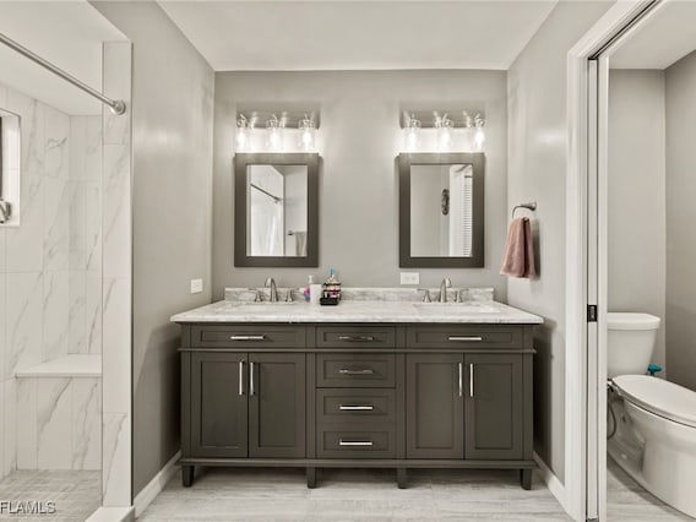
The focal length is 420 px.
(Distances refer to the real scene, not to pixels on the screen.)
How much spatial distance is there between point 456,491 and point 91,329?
243 centimetres

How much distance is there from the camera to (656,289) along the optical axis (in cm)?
248

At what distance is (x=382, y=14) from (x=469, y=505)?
2.57 meters

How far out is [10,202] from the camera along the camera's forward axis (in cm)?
244

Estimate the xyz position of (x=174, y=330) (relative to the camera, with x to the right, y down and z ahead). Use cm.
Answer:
(-97, 39, 242)

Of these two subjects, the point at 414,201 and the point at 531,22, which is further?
the point at 414,201

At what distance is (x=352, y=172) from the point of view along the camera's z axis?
116 inches

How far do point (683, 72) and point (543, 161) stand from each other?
944 millimetres

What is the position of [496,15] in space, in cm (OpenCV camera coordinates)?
(81, -134, 228)

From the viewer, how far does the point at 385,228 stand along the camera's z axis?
9.67ft

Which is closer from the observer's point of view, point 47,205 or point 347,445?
point 347,445

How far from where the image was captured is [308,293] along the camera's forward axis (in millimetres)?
2877

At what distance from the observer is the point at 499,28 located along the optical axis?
240 cm

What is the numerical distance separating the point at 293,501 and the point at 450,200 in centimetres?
205

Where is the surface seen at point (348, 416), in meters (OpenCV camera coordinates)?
(0.01, 0.81, 2.20)

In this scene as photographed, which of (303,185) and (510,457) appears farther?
(303,185)

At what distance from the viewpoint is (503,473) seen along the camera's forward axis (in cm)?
232

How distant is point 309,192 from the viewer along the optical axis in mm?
2949

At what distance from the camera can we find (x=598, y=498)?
74.2 inches

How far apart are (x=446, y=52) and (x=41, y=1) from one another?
2096 millimetres

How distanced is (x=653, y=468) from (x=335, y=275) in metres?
2.01
